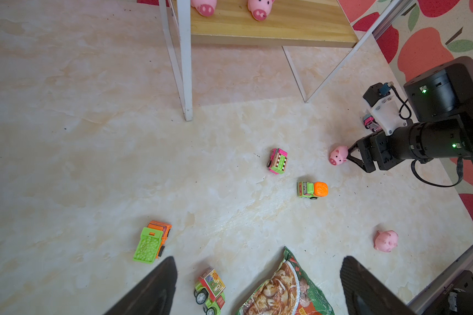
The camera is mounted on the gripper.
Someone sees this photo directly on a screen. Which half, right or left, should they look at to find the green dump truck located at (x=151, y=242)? Left.
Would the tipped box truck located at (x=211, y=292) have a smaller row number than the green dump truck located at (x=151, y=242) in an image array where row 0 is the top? No.
